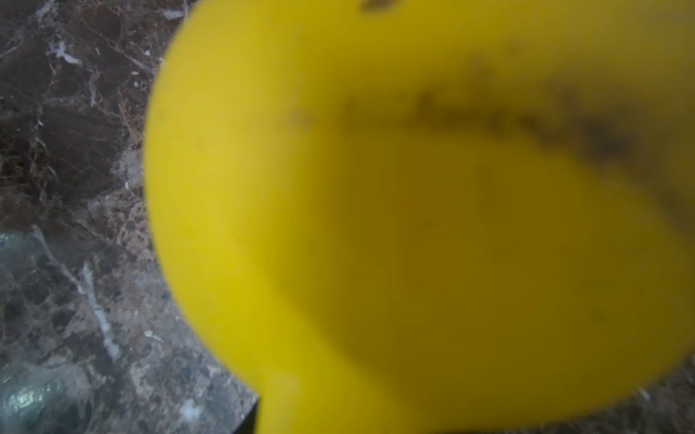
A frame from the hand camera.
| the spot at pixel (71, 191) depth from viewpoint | 13 cm |
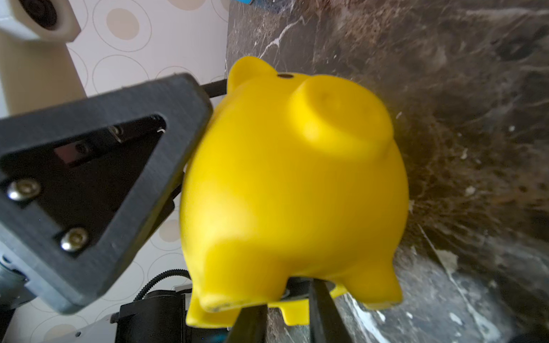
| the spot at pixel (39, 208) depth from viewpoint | 8 cm |
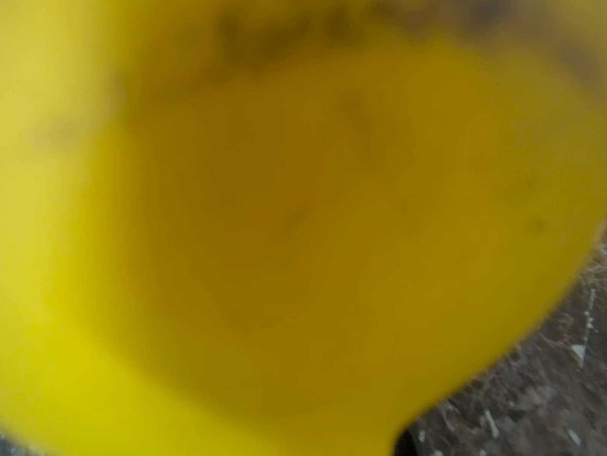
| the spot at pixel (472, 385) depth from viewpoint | 11 cm |
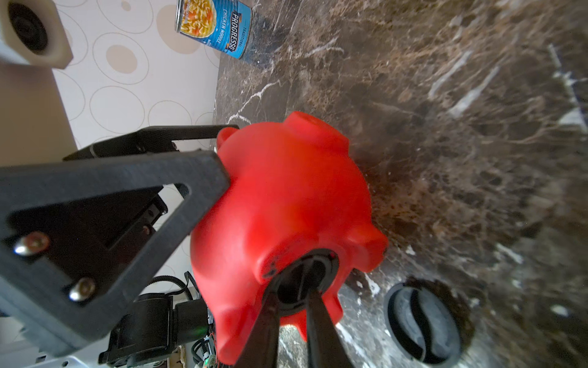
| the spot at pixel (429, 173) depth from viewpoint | 11 cm |
